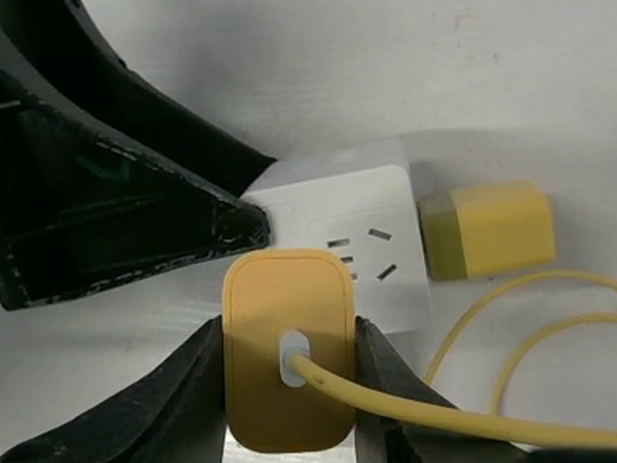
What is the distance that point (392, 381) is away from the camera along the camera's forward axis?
105mm

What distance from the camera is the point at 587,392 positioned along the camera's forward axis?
261 millimetres

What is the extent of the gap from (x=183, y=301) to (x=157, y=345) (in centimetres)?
2.6

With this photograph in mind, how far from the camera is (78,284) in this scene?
0.690 feet

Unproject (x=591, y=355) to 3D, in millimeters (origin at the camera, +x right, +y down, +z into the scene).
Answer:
(118, 52, 262)

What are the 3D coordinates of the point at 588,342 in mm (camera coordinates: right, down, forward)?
(117, 46, 262)

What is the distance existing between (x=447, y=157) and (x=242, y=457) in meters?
0.170

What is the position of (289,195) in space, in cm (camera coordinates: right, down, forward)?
(-0.7, -1.2, 21.5)

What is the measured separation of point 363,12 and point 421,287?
5.69 inches

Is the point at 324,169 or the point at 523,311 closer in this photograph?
the point at 324,169

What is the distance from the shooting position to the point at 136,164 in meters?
0.203

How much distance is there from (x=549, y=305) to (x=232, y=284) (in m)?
0.179

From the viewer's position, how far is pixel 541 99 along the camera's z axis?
27.4 cm

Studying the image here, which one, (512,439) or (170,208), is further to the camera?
(170,208)

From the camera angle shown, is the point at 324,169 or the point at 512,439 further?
the point at 324,169

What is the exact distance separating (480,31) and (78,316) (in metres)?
0.240

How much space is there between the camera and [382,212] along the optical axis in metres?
0.213

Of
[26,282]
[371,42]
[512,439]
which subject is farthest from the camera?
[371,42]

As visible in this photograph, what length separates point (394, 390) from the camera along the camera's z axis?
0.101 metres

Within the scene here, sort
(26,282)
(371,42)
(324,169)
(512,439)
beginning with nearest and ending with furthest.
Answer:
(512,439) < (26,282) < (324,169) < (371,42)

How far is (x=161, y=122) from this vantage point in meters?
0.257

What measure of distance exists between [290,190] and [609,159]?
0.142 metres

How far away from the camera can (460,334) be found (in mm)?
276
